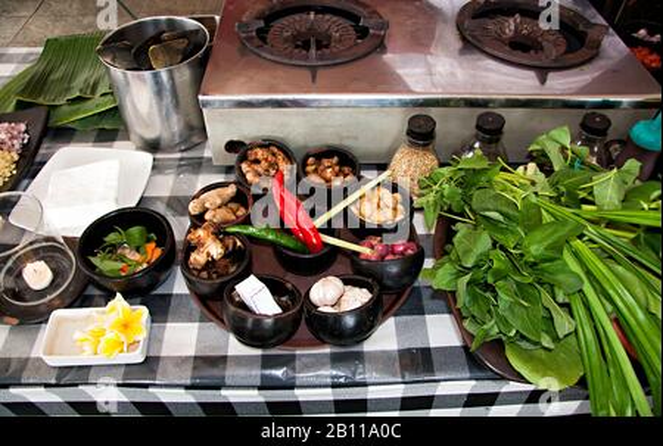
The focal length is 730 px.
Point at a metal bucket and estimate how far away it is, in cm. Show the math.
Location: (161, 90)
Edge pixels: (149, 18), (168, 150)
Size in pixels = √((168 − 149)² + (150 − 18)²) = 133 px
Real size ≈ 23.1 cm
Depth = focal length × real size / size in pixels = 730 × 23.1 / 133 = 126.8 cm
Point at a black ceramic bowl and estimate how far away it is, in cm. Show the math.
Location: (124, 223)
Edge pixels: (77, 250), (176, 249)
Size in pixels = √((176 − 77)² + (250 − 249)²) = 99 px
Real size ≈ 14.8 cm
Depth = focal length × real size / size in pixels = 730 × 14.8 / 99 = 109.1 cm
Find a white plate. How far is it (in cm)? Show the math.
Location: (90, 155)
Edge pixels: (28, 187), (151, 167)
Size in pixels = √((151 − 28)² + (187 − 167)²) = 125 px
Real size ≈ 21.5 cm
Depth = focal length × real size / size in pixels = 730 × 21.5 / 125 = 125.6 cm
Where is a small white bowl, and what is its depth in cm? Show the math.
Location: (69, 349)
Edge pixels: (44, 337), (146, 342)
Size in pixels = √((146 − 44)² + (342 − 337)²) = 102 px
Real size ≈ 14.5 cm
Depth = focal length × real size / size in pixels = 730 × 14.5 / 102 = 103.8 cm
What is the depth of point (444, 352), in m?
1.042
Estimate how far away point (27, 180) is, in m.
1.276
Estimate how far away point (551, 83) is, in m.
1.185
